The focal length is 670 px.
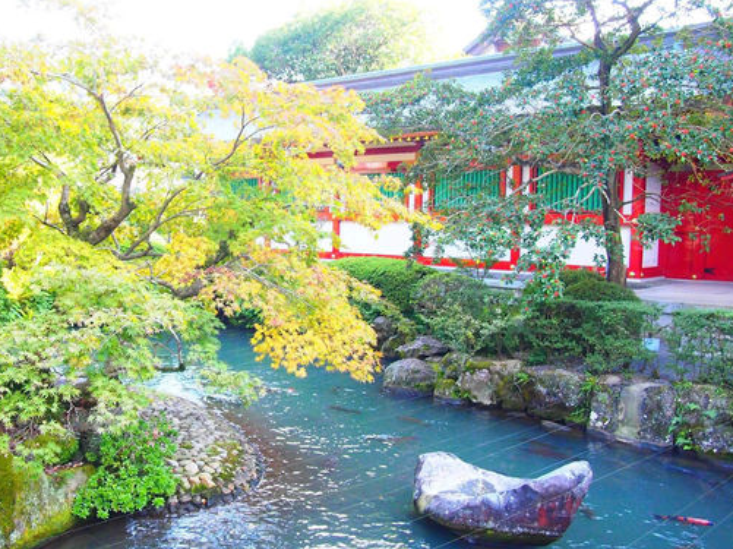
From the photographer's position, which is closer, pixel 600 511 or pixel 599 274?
pixel 600 511

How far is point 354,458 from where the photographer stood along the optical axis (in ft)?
29.4

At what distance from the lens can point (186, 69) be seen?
22.2 feet

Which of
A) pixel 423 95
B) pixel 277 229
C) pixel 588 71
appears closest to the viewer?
pixel 277 229

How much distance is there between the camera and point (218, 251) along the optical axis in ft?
26.5

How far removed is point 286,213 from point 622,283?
672cm

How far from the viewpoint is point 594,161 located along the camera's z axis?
9.17 m

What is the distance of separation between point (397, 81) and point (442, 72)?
1629mm

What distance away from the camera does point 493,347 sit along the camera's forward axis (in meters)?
12.1

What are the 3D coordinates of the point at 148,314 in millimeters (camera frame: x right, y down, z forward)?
(-2021, 367, 6151)

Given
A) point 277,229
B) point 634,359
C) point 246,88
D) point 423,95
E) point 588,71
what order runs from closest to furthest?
point 246,88, point 277,229, point 634,359, point 423,95, point 588,71

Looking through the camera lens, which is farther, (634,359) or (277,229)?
(634,359)

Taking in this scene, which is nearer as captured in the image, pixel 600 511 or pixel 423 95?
pixel 600 511

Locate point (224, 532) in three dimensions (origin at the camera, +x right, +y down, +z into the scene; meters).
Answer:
(-1.46, 2.64, 6.77)

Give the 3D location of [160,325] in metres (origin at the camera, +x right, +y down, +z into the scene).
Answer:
(-2.01, 0.50, 6.45)

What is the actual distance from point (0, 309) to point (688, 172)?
45.0ft

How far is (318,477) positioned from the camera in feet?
27.3

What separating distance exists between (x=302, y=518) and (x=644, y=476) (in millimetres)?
4431

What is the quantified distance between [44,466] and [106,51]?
431 cm

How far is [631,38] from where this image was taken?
10580 millimetres

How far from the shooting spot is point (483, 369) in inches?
457

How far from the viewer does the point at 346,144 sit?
7329 millimetres

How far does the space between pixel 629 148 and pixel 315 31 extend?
26.6 m
